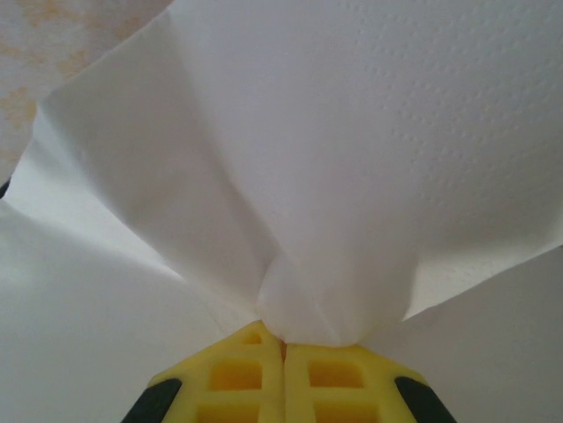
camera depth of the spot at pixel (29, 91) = 0.479m
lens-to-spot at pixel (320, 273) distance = 0.086m
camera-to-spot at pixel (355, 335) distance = 0.084m
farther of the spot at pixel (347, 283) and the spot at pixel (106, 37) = The spot at pixel (106, 37)
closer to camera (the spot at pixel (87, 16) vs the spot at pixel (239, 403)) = The spot at pixel (239, 403)
